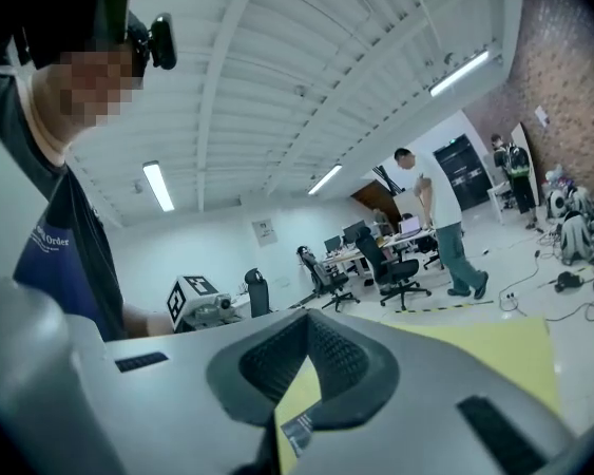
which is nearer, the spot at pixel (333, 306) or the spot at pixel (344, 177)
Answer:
the spot at pixel (333, 306)
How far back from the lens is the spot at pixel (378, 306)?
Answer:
~2.01 m
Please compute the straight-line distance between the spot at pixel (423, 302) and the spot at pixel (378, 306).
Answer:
~0.65 m
